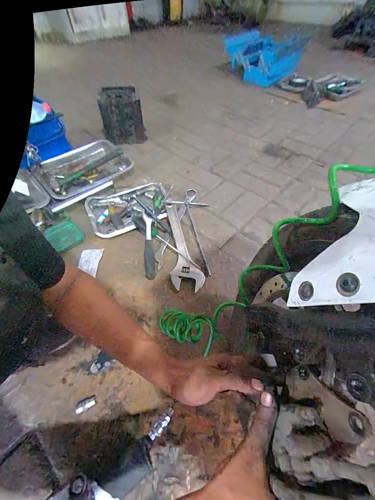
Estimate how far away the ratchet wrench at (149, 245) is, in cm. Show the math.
Edge pixels: (148, 215), (150, 280)
Actual span parallel to the image plane ≈ 20.8 cm
Span in the image = √((150 − 148)² + (280 − 215)²) = 65 px
Focal length ≈ 210 px
Distance = focal length × actual span / span in the image = 210 × 20.8 / 65 = 67.2 cm
